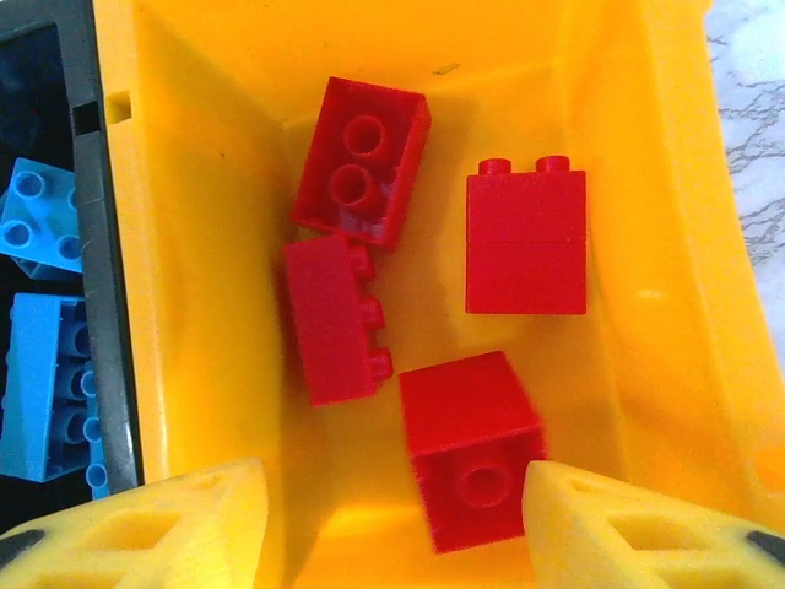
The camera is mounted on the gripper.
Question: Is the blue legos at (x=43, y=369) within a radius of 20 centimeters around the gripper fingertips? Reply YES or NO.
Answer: YES

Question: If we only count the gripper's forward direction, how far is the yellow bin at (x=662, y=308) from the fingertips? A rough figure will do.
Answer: 0.02 meters more.

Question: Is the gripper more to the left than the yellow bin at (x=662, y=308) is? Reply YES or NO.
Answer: YES

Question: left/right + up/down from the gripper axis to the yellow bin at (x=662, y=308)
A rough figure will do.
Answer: It's 0.06 meters right and 0.03 meters up.

